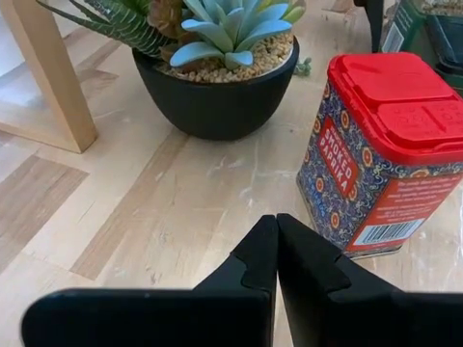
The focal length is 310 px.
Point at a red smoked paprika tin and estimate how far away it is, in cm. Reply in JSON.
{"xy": [400, 140], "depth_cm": 10.5}
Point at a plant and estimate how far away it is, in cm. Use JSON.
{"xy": [231, 25], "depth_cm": 13.7}
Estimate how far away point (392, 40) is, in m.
0.232
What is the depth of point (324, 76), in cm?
27.4
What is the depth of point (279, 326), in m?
0.142
